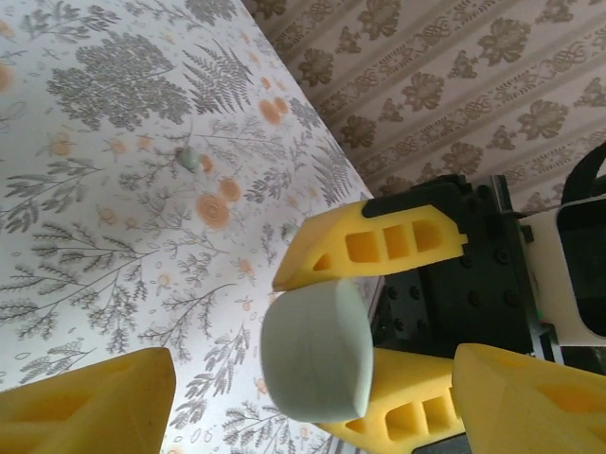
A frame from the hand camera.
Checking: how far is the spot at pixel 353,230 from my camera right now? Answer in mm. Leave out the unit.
121
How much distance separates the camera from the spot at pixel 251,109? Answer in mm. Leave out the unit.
501
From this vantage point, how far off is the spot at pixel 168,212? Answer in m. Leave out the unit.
0.337
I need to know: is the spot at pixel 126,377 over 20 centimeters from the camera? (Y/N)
N
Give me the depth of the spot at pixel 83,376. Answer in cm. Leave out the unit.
7.6
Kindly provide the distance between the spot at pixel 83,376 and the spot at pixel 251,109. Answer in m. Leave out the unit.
0.467
